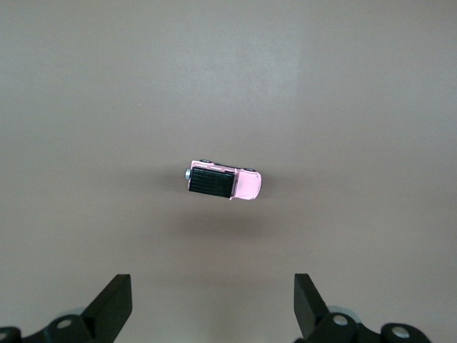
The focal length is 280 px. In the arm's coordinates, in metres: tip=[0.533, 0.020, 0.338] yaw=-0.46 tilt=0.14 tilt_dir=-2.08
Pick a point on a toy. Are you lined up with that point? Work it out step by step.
Toy: pixel (213, 179)
Spot straight below the gripper: (225, 169)
Gap right in the picture ≈ -0.021 m
Gap up in the picture ≈ -0.012 m
Picture right, in the arm's axes = (cos(yaw), sin(yaw)) = (cos(-0.46), sin(-0.46)) = (0.896, -0.444)
Picture up, in the arm's axes = (-sin(yaw), cos(yaw)) = (0.444, 0.896)
Move = gap right * picture right + gap up * picture up = -0.021 * (0.896, -0.444) + (-0.012) * (0.444, 0.896) = (-0.024, -0.001) m
New position = tip + move = (0.533, 0.020) + (-0.024, -0.001) = (0.509, 0.019) m
Distance to move = sqrt((-0.024)^2 + (-0.001)^2) = 0.024 m
Lined up (within 0.02 m)? 0.024 >= 0.02, so no
